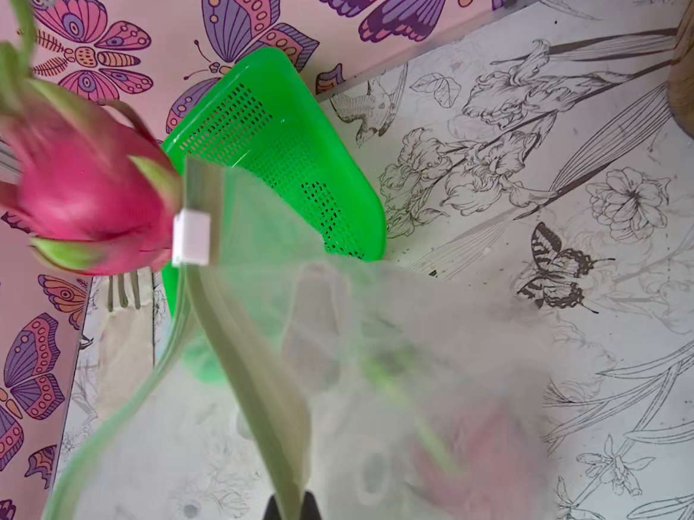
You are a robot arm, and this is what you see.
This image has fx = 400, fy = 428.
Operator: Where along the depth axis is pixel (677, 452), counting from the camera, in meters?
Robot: I'd estimate 0.32m.
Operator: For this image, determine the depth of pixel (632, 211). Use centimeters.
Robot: 38cm, roughly.
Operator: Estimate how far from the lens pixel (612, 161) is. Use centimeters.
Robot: Looks like 41cm.
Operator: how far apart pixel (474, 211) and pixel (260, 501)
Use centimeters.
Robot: Estimated: 34cm.
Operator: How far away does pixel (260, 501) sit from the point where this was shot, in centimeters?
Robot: Pixel (260, 501) sits about 34cm away.
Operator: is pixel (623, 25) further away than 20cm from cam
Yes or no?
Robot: Yes
